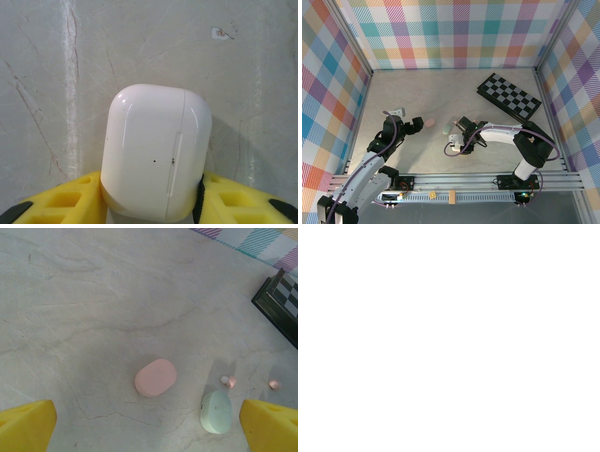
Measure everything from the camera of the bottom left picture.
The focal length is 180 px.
Measured across, the pink case at column 155, row 377 comes to 4.0 cm.
Measured along its longest side, the pink case at column 155, row 377 is about 6.2 cm.
For the table at column 93, row 298 versus the pink case at column 155, row 377, closer to the camera is the pink case.
To grasp the mint case at column 215, row 411, the gripper must open about 4.5 cm.
